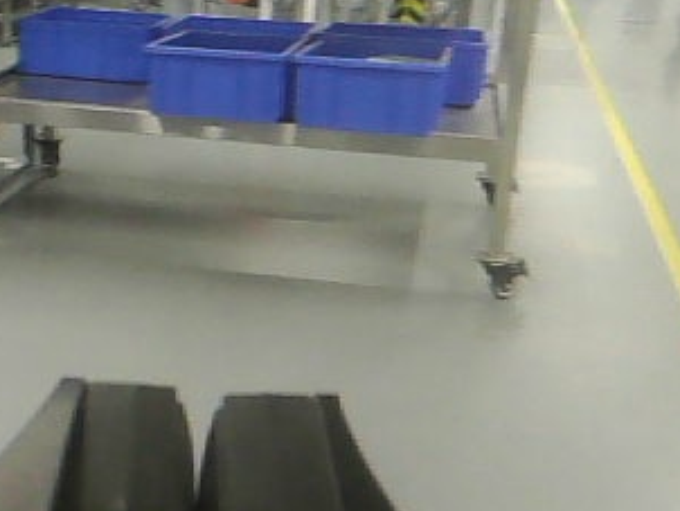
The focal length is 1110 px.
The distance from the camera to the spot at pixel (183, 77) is 238.2 centimetres.
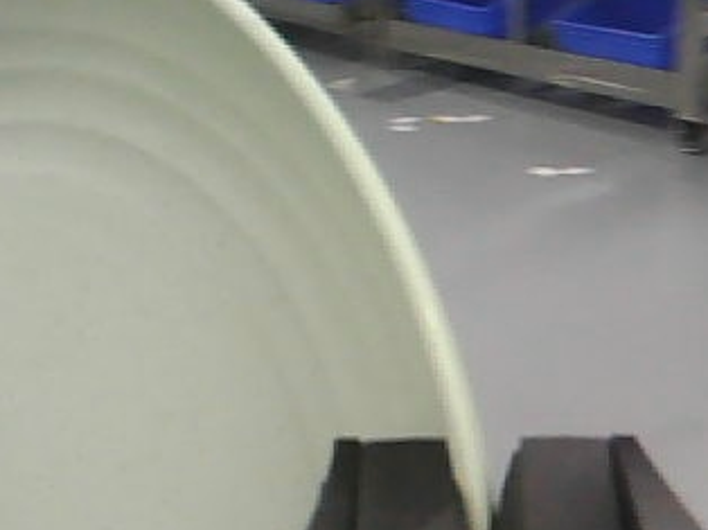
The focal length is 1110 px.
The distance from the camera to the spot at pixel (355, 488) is 11.1 centimetres.
